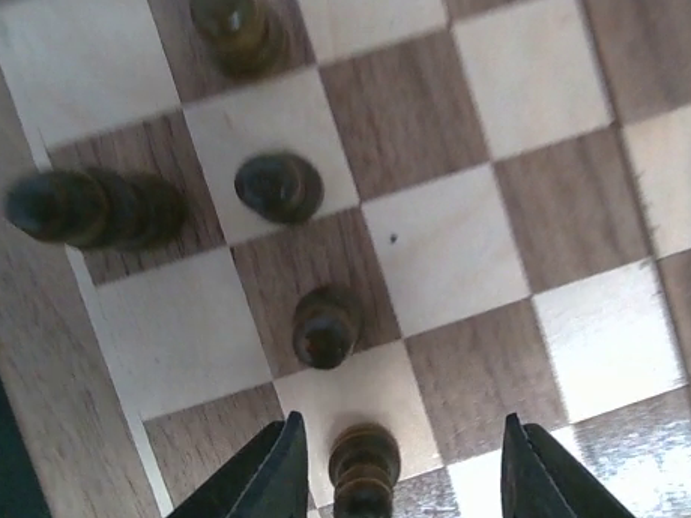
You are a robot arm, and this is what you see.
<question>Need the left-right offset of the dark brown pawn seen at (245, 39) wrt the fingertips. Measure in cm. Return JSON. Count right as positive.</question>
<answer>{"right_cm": -2.9}</answer>
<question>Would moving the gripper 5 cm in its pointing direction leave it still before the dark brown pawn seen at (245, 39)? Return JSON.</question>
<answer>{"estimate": false}</answer>
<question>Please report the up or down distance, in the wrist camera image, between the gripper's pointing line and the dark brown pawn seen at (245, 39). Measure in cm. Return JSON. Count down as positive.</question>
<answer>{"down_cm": -6.0}</answer>
